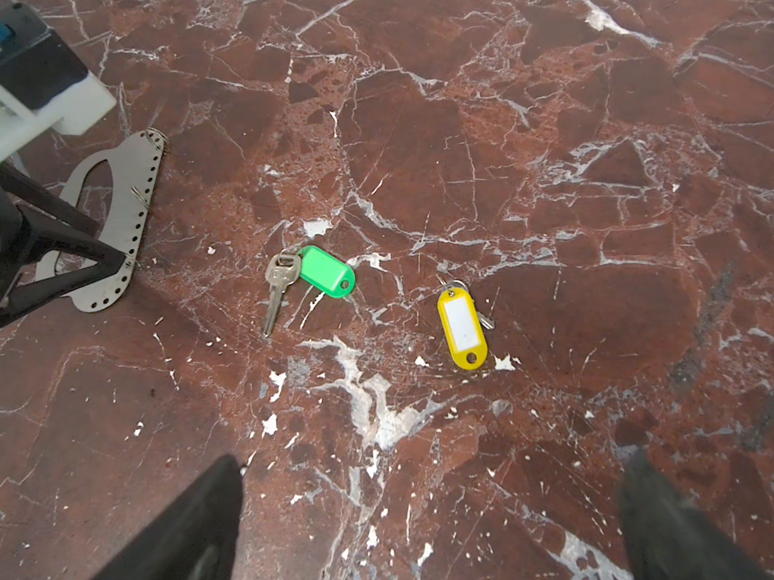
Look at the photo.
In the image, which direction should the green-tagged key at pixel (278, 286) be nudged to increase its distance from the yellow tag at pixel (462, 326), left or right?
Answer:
left
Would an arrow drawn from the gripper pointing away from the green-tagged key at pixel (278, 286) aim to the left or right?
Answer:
right
